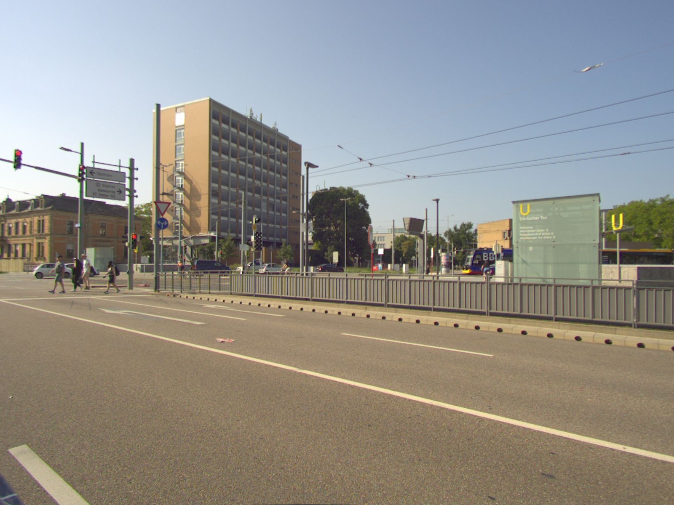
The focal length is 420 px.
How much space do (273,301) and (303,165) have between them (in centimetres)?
473

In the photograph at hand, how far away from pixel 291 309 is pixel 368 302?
2.69 m

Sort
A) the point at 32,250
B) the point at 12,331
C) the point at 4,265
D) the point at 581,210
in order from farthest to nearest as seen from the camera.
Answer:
the point at 32,250 → the point at 4,265 → the point at 581,210 → the point at 12,331

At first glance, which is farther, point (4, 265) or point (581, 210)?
point (4, 265)

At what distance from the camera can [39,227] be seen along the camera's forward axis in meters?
74.0

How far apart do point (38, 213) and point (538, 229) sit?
8369cm

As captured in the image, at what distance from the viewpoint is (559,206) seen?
64.4 feet

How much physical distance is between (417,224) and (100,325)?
1666 cm

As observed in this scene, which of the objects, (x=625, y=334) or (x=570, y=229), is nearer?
(x=625, y=334)

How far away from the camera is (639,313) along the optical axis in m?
8.78

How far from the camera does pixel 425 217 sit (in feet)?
151

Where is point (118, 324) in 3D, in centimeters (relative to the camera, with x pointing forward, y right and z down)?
(917, -494, 157)

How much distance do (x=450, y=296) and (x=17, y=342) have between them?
31.1 feet

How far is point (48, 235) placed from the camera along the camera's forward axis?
71.9 meters

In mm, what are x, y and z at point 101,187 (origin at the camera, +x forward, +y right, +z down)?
(20822, -12114, -3231)

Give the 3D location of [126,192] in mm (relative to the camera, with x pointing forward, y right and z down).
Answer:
(21883, -11345, -3166)

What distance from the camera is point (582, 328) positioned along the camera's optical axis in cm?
922

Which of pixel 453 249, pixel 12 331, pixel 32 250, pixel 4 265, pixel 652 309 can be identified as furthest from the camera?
pixel 32 250

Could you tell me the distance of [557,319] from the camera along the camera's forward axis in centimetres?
995

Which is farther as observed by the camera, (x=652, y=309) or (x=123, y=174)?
(x=123, y=174)

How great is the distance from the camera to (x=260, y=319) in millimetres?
10822

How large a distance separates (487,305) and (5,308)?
1361 cm

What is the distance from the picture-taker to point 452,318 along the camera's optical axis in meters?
10.9
